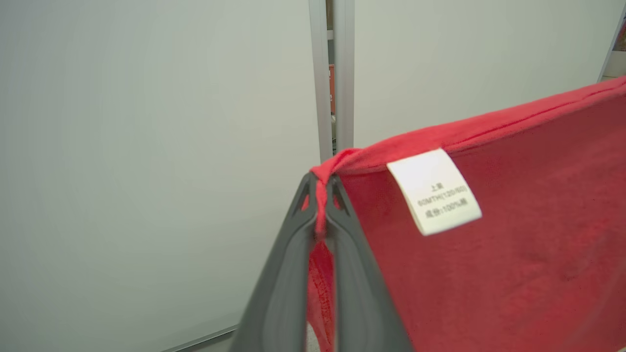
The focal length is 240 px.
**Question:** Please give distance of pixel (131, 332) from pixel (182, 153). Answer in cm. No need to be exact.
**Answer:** Approx. 49 cm

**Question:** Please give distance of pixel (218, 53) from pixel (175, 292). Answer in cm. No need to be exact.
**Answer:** Approx. 53 cm

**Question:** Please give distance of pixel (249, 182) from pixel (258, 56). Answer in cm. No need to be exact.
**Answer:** Approx. 24 cm

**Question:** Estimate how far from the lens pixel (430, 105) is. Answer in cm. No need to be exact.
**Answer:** Approx. 56 cm

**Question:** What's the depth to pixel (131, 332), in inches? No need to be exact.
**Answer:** Approx. 21 in

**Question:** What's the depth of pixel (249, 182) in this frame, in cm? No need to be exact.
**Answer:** Approx. 48 cm

